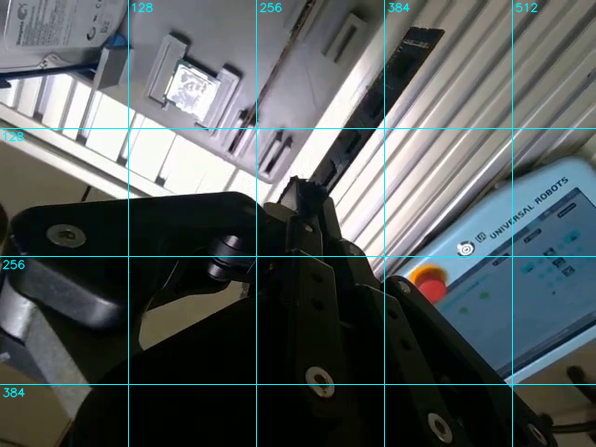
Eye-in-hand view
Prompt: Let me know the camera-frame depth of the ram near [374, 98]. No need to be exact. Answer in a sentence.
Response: That's 15 cm.

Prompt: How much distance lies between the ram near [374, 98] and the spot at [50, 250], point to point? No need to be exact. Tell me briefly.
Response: roughly 13 cm

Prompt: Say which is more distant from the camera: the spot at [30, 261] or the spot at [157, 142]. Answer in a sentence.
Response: The spot at [157, 142] is the more distant one.

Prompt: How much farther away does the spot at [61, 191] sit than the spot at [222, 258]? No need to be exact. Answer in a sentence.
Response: It's 26 cm deeper.

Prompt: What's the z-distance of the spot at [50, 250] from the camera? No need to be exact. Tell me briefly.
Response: 7 cm or so.

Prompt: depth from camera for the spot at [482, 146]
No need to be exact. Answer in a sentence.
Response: It's 34 cm away.

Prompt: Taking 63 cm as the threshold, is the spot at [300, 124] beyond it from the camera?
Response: No.

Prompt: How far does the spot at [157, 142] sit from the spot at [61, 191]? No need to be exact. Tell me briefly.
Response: Roughly 12 cm.

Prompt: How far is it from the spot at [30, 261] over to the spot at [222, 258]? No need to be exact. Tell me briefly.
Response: About 5 cm apart.

